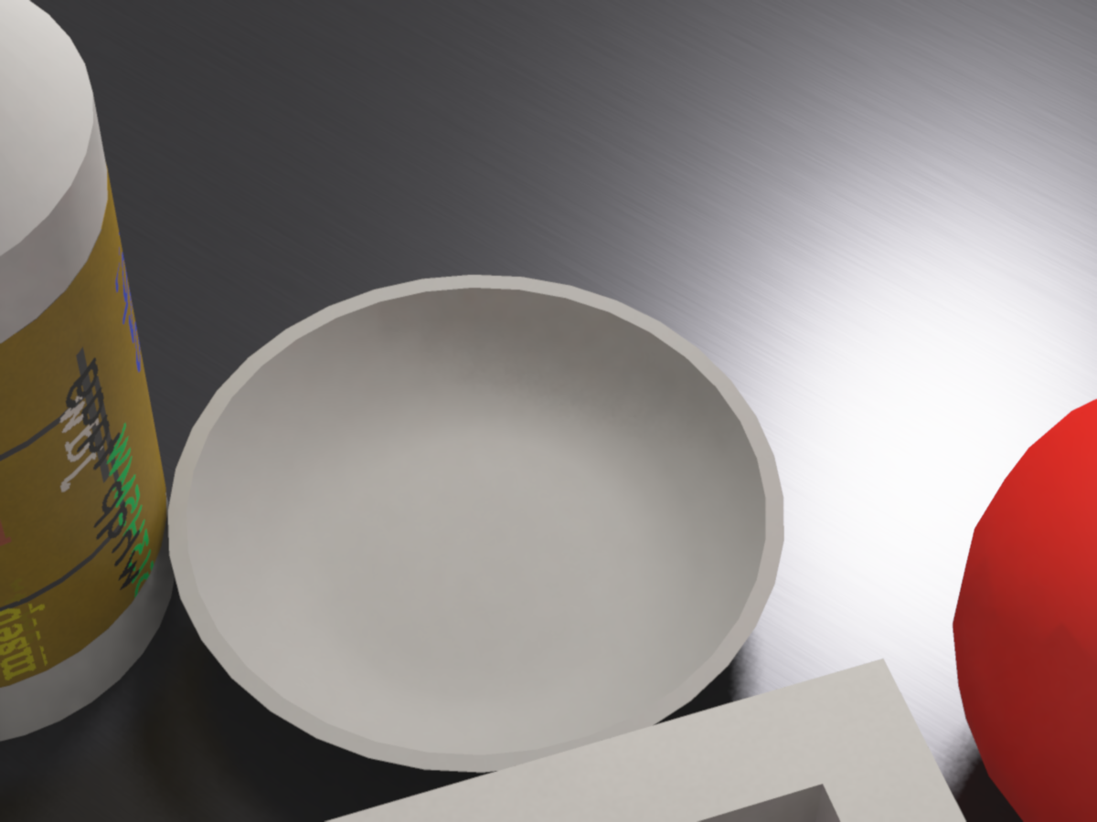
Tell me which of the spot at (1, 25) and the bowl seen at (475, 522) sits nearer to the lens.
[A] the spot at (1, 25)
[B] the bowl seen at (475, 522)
A
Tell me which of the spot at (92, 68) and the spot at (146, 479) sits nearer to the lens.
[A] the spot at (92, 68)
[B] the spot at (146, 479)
B
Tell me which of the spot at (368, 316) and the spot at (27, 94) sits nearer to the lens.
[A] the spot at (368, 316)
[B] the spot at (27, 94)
B
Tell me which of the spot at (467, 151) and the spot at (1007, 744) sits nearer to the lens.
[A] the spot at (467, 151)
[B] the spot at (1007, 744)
B
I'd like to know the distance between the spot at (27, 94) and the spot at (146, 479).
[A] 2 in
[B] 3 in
B
